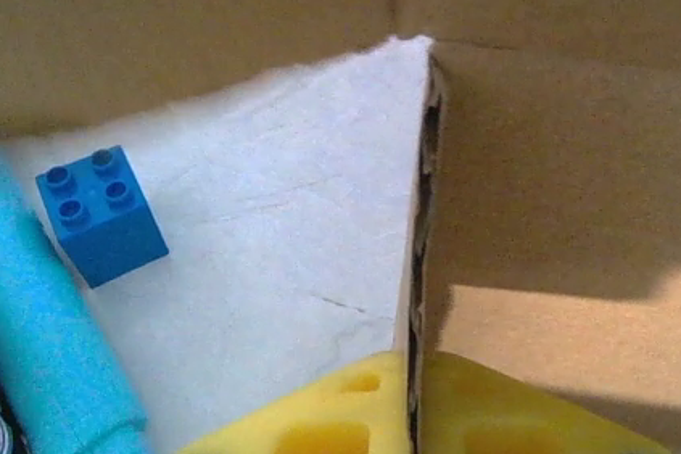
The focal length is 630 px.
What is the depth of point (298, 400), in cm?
7.6
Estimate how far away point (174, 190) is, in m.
0.277
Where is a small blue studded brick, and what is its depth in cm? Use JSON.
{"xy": [100, 213], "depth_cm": 22.5}
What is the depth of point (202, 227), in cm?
26.7
